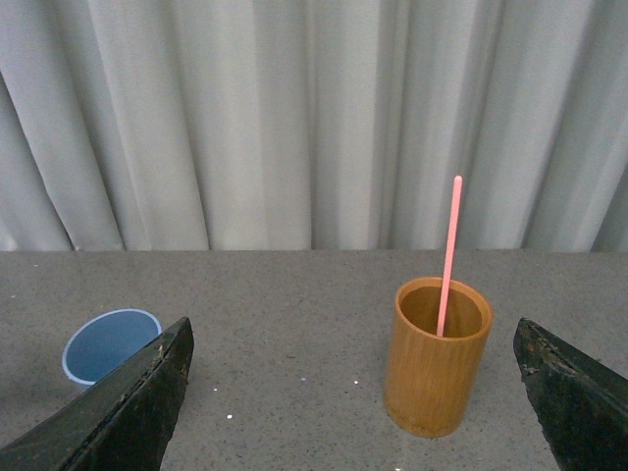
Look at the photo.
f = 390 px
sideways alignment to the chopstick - right by 11.5 cm
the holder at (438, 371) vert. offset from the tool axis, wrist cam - down by 18.4 cm
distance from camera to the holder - 32.0 cm
